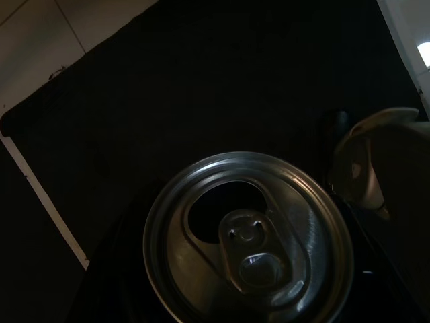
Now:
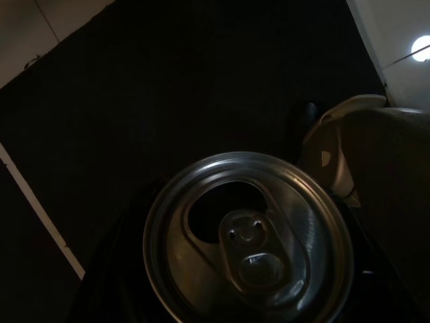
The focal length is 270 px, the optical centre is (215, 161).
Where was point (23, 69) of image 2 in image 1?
[48, 80]
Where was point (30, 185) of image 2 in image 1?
[49, 197]
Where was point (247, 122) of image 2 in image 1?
[276, 132]
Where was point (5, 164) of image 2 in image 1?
[26, 176]
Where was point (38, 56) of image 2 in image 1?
[63, 67]
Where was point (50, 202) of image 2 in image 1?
[69, 214]
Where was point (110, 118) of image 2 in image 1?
[134, 128]
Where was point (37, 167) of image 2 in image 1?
[58, 178]
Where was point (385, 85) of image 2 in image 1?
[420, 91]
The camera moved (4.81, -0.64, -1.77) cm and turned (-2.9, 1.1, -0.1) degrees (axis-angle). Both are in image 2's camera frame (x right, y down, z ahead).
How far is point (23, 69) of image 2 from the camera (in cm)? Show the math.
In image 1: (48, 80)
Lens distortion: small
With the camera's turn undone = (48, 80) rotated by (2.9, -1.1, 0.1) degrees = (38, 63)
Disparity in x = 38 - 23 = 15 px
Pixels from centre = 38 - 215 = -177 px
Depth = (focal length · move right - pixels from centre · move ahead) / disparity = (270 · 4.81 - (-177) · (-1.77)) / 15 = (1298.7 - 313.29) / 15 = 985.41 / 15 = 65.7 cm
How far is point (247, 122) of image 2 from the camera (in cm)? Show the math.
In image 1: (276, 132)
Lens distortion: small
With the camera's turn undone = (276, 132) rotated by (2.9, -1.1, 0.1) degrees = (271, 118)
Disparity in x = 271 - 247 = 24 px
Pixels from centre = 271 - 215 = 56 px
Depth = (focal length · move right - pixels from centre · move ahead) / disparity = (270 · 4.81 - 56 · (-1.77)) / 24 = (1298.7 - (-99.12)) / 24 = 1397.82 / 24 = 58.2 cm
